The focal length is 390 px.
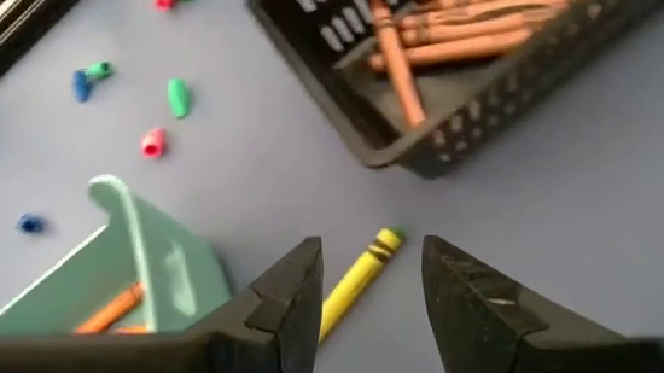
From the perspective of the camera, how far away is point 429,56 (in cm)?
16.9

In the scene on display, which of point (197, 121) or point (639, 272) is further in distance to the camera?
point (197, 121)

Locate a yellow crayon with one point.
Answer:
(362,283)

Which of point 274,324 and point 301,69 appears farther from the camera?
point 301,69

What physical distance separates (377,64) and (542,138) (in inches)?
3.07

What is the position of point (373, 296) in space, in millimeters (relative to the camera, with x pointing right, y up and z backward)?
(16, -42, -149)

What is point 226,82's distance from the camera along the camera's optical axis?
9.64 inches

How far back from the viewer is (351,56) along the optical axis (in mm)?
196

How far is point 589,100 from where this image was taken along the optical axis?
5.53 inches

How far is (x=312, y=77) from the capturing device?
0.435 feet

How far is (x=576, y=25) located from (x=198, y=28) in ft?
0.815

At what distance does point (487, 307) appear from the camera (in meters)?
0.069

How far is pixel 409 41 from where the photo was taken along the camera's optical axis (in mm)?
177

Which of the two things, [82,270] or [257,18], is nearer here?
[257,18]

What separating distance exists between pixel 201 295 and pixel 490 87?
0.393 ft

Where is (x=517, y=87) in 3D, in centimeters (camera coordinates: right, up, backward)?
(5.8, 3.1, -12.3)

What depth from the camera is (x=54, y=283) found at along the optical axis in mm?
182

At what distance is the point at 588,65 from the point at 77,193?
1.004 ft

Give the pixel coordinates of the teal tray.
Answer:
[133,274]
